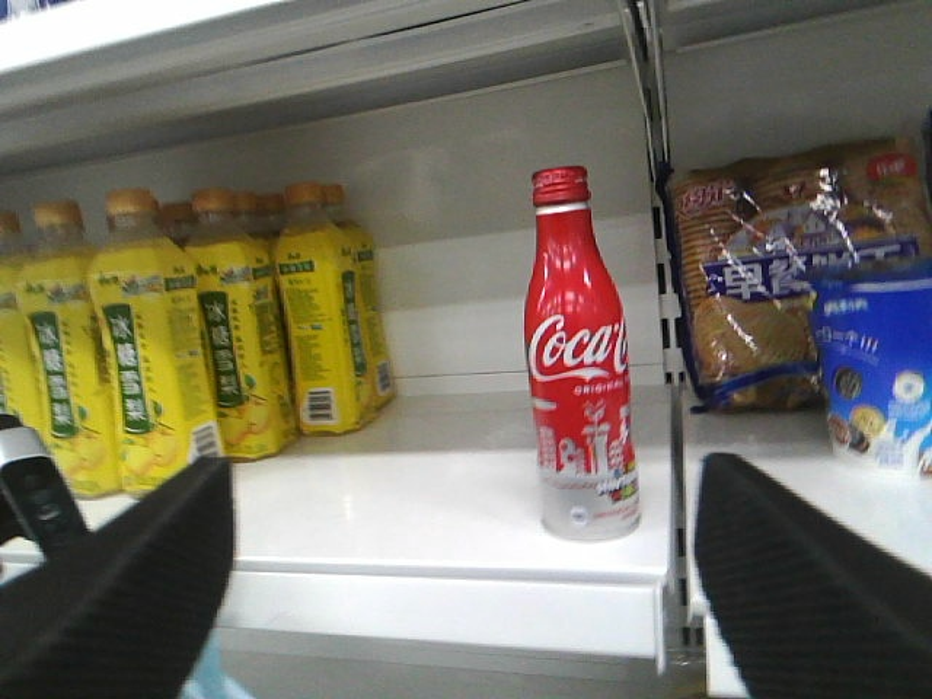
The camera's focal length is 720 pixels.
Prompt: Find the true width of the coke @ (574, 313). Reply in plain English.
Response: To grasp the coke @ (574, 313), the gripper must open about 2.0 inches.

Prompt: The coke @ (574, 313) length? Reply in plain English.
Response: The maximum extent of the coke @ (574, 313) is roughly 7.3 inches.

